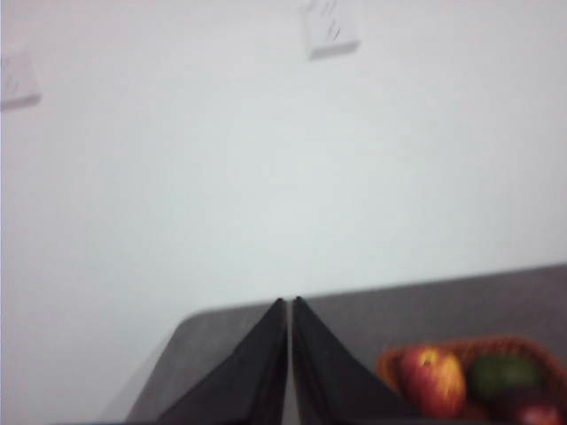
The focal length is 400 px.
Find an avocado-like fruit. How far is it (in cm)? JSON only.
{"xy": [494, 374], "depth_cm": 44.6}
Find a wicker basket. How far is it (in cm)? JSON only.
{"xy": [467, 350], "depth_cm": 49.5}
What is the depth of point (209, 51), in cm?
69.0
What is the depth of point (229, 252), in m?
0.779
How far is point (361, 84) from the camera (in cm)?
70.5
